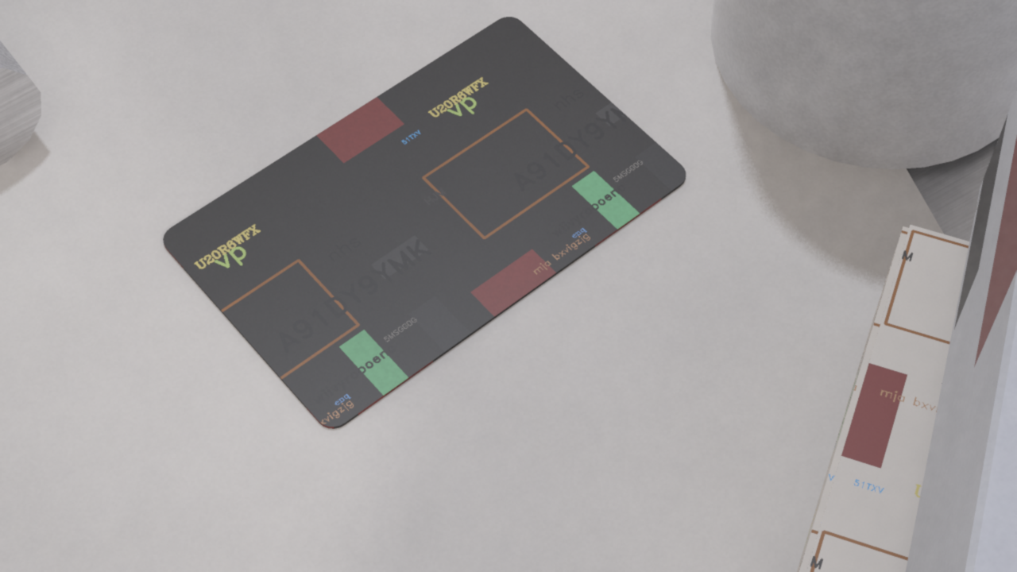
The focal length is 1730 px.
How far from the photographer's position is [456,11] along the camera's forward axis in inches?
13.88

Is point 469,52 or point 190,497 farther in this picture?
point 469,52

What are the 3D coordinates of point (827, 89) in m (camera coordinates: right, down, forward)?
(0.058, -0.036, 0.316)

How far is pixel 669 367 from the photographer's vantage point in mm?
307

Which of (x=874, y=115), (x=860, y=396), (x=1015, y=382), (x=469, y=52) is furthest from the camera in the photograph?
(x=469, y=52)

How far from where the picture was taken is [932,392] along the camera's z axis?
0.267 meters

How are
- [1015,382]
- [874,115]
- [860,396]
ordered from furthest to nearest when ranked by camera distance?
[874,115]
[860,396]
[1015,382]

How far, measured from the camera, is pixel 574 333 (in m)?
0.311

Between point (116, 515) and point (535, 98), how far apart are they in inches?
4.50

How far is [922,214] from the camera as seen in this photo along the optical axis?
32.4cm

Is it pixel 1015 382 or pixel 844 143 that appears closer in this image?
pixel 1015 382

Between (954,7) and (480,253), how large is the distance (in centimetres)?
9.4

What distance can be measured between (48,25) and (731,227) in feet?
0.473

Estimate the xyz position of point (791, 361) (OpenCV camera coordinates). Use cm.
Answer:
(5.0, 1.3, 30.7)

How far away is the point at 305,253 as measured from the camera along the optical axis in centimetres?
31.9

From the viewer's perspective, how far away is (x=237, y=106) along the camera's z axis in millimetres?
339

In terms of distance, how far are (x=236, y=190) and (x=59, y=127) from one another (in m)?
0.039

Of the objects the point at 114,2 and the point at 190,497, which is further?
the point at 114,2

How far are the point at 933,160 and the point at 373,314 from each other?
0.110m

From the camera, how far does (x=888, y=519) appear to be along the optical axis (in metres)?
0.256

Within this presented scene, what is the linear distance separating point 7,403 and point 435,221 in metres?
0.084

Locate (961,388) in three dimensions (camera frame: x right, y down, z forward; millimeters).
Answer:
(62, 14, 237)

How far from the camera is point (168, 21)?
13.84 inches
